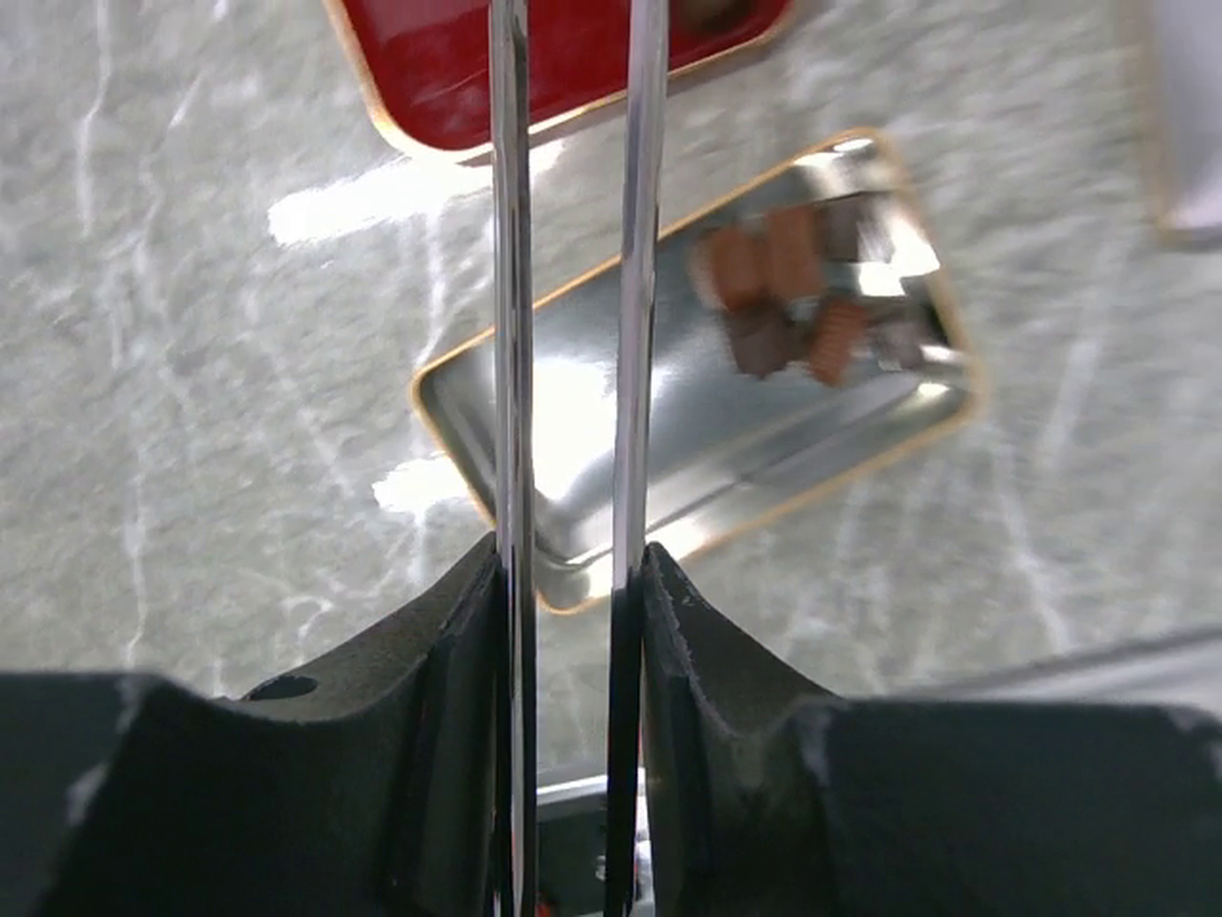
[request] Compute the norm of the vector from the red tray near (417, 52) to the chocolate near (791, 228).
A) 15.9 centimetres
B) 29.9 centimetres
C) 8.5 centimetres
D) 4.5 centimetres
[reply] A
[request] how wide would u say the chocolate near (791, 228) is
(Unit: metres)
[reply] 0.021 metres.
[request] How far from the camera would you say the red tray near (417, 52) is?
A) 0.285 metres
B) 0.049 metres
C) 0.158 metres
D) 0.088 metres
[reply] A
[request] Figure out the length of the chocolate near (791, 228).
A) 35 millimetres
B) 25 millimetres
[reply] A
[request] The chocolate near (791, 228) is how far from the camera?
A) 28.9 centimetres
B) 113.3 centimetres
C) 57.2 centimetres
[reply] A
